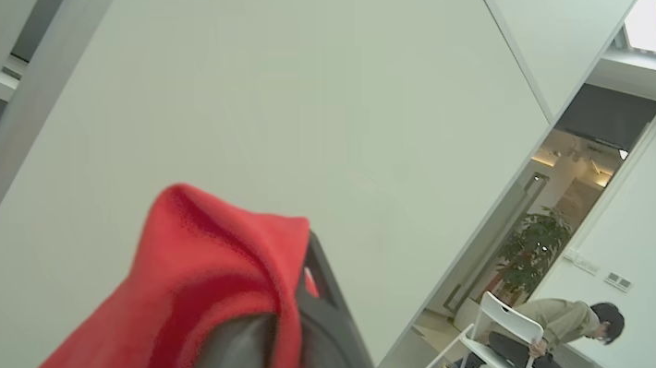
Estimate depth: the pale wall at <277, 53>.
approx. 603 millimeters

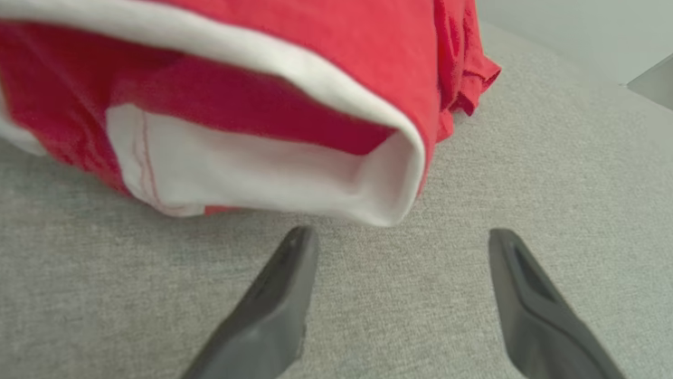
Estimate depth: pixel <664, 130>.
approx. 521 millimeters

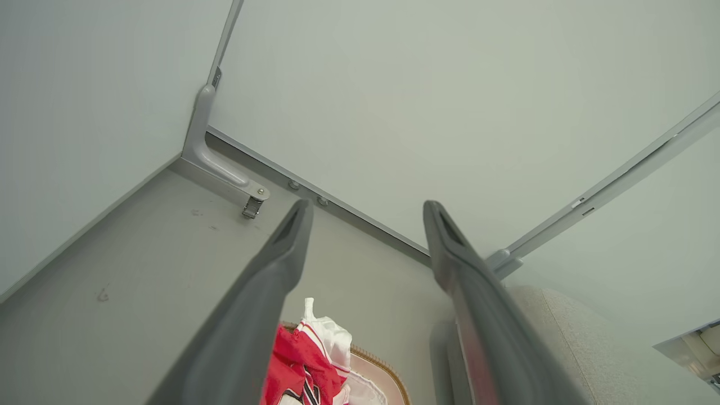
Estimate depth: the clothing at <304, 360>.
approx. 368 millimeters

